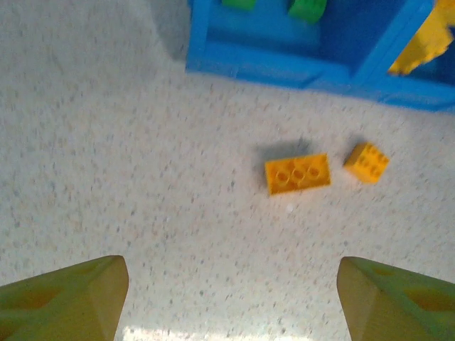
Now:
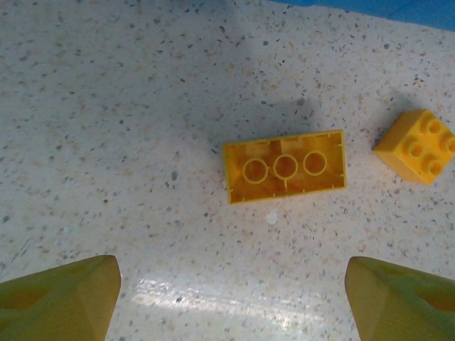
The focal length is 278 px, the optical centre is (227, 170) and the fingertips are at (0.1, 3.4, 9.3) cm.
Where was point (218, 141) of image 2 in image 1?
[256, 163]
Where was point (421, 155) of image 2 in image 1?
[369, 166]
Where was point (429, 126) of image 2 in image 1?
[371, 150]
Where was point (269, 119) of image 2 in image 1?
[284, 149]
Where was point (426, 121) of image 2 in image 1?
[369, 147]
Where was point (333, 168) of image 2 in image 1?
[323, 175]
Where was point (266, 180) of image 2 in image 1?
[288, 183]
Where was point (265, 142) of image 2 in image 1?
[286, 161]
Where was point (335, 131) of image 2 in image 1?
[322, 154]
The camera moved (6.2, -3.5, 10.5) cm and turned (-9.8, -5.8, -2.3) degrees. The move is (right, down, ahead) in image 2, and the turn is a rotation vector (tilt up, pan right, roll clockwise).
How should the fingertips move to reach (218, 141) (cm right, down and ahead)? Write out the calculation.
In image 1: (256, 163)
Lens distortion: small
Without the rotation = (256, 163) rotated by (9.8, 5.8, 2.3) degrees = (287, 116)
Disparity in x = 287 - 218 = 69 px
Pixels from centre = 287 - 227 = 60 px
Depth = (focal length * move right - pixels from centre * move ahead) / disparity = (278 * 6.2 - 60 * 10.5) / 69 = (1723.6 - 630) / 69 = 1093.6 / 69 = 15.8 cm
Right of the camera = (x - centre x) * depth / focal length = (218 - 227) * 15.8 / 278 = -0.5 cm
Down from the camera = (y - centre y) * depth / focal length = (141 - 170) * 15.8 / 278 = -1.6 cm
From the fingertips = (right, down, depth) - fingertips = (-0.5, -1.6, 15.8) - (0.1, 3.4, 9.3) = (-0.6, -5.0, 6.5) cm
Between the fingers? no
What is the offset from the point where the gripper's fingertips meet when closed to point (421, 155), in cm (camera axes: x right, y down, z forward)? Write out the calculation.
In image 1: (369, 166)
Lens distortion: small
Without the rotation = (369, 166) rotated by (9.8, 5.8, 2.3) degrees = (410, 123)
Disparity in y = 123 - 155 = -32 px
Pixels from centre = 123 - 170 = -47 px
Depth = (focal length * move down - pixels from centre * move ahead) / disparity = (278 * (-3.5) - (-47) * 10.5) / (-32) = (-973 - (-493.5)) / (-32) = -479.5 / (-32) = 15.0 cm
Right of the camera = (x - centre x) * depth / focal length = (421 - 227) * 15.0 / 278 = 10.5 cm
Down from the camera = (y - centre y) * depth / focal length = (155 - 170) * 15.0 / 278 = -0.8 cm
From the fingertips = (right, down, depth) - fingertips = (10.5, -0.8, 15.0) - (0.1, 3.4, 9.3) = (10.4, -4.2, 5.7) cm
Between the fingers? no
